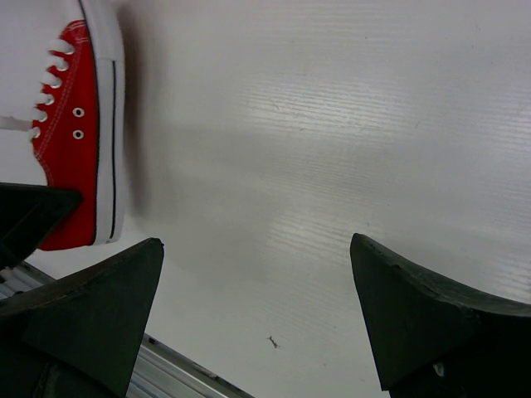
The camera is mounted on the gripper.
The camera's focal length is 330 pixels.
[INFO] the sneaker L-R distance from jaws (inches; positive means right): -6.4
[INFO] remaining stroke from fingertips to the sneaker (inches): 6.0
